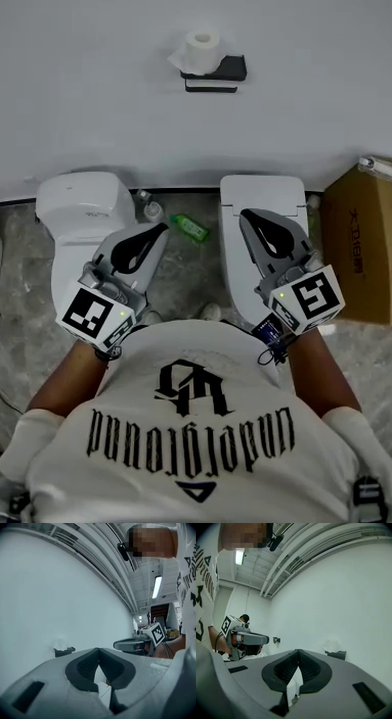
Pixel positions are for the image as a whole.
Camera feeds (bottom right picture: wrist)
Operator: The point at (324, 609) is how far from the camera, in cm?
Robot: The camera is 58.1 cm from the point at (324, 609).
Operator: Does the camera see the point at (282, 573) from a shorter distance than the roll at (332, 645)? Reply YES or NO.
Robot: NO
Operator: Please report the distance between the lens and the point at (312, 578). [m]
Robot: Depth: 0.771 m.
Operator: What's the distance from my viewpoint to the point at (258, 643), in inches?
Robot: Its depth is about 5.9 in.
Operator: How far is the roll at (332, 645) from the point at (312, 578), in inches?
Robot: Roughly 38.6 in.
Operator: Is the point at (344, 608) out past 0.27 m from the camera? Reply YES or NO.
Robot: YES
